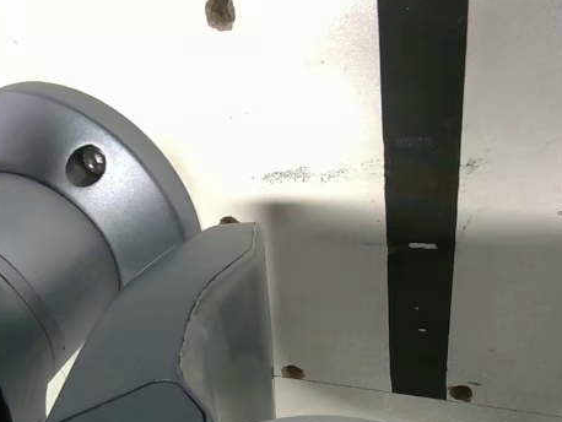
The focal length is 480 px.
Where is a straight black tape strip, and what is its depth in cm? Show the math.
Location: (421, 161)
Edge pixels: (384, 188), (458, 188)
Size in the image = 458 - 384 = 74 px
Actual size ≈ 2.0 cm
Distance from the camera = focal length × actual size / size in the image = 480 × 2.0 / 74 = 13.0 cm
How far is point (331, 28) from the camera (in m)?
0.119
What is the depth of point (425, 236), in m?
0.144
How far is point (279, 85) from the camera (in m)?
0.131
